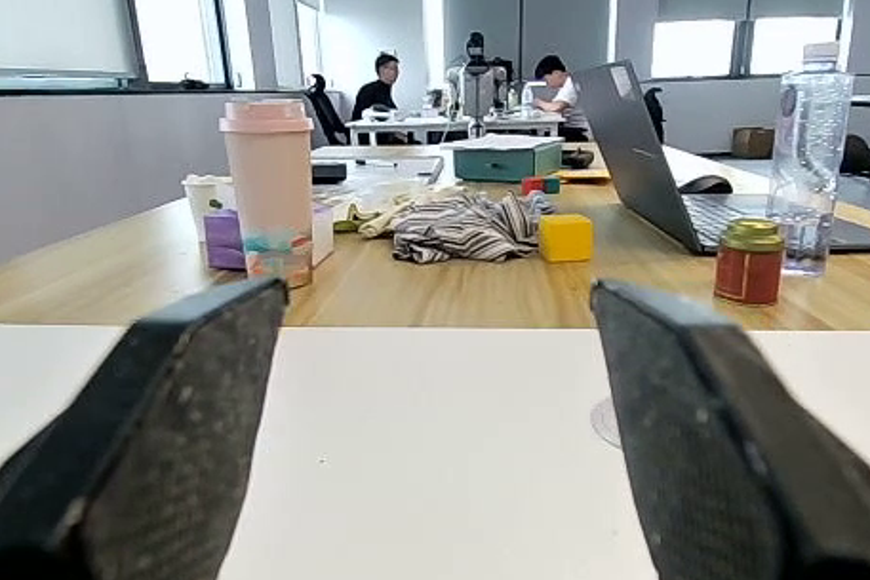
Give me a length estimate for the bottle. -> approximately 21.0 centimetres
What's the z-distance of the bottle from the camera? -> approximately 53.1 centimetres
How much distance separates the camera from the cup? -> approximately 52.4 centimetres
So how far is the bottle @ (808, 154) from the cup @ (271, 189)? -> approximately 49.3 centimetres
